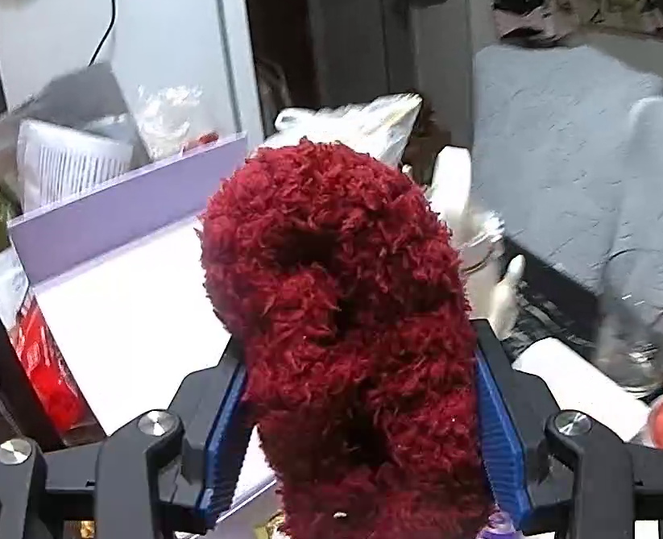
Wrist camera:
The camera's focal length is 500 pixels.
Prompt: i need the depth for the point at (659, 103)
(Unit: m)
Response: Estimated at 0.467 meters.

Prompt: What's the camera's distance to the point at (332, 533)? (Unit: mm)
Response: Somewhere near 90 millimeters.

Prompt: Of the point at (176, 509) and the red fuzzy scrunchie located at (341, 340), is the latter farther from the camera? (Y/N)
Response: Y

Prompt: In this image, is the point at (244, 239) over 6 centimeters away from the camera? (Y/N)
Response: Y

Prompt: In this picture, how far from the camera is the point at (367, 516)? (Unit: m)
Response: About 0.091 meters.

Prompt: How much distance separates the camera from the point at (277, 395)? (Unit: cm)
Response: I'd say 9.0 centimeters.

